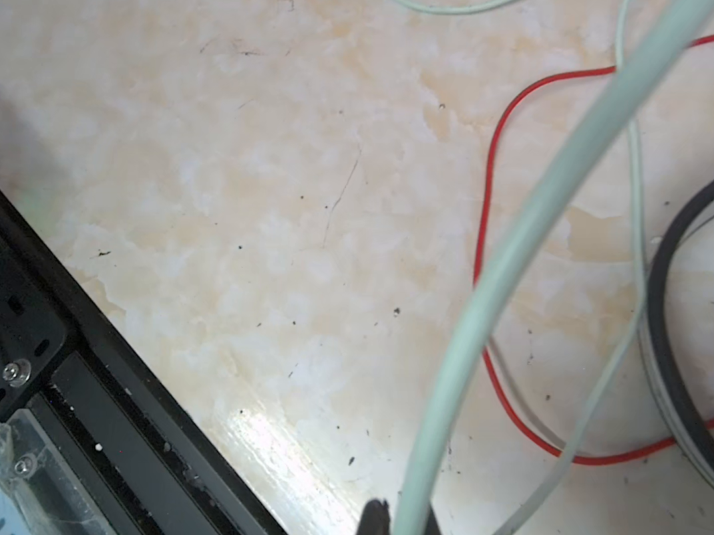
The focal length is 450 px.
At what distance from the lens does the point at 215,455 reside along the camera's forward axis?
0.26 m

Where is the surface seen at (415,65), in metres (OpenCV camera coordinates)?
(0.039, -0.124, 0.291)

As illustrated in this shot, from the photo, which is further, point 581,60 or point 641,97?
point 581,60

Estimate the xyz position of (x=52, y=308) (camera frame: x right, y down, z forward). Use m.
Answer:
(-0.185, 0.023, 0.294)

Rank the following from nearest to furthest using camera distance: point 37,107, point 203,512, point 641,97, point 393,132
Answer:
point 641,97 → point 203,512 → point 393,132 → point 37,107

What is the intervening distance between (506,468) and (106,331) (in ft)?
0.81

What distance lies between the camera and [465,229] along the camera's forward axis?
0.834ft

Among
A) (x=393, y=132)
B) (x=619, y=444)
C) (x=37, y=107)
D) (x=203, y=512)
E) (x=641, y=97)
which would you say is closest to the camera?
(x=641, y=97)

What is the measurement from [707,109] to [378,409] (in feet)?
0.80

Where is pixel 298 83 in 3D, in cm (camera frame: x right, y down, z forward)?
(-3.8, -11.8, 30.9)

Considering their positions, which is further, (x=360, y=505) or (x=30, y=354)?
(x=30, y=354)

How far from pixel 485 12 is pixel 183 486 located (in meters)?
0.33

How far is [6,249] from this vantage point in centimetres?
31.3

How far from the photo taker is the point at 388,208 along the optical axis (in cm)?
27.0

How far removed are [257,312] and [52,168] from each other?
0.19 m

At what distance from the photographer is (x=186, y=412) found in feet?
0.88

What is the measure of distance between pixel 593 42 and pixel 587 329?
16.9cm

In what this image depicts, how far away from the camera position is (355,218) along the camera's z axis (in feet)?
0.89

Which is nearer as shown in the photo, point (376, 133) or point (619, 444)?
point (619, 444)

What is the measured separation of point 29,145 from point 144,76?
96 millimetres

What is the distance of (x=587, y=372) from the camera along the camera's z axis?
0.22 metres

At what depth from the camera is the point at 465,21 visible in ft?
0.95

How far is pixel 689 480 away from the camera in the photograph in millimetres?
197
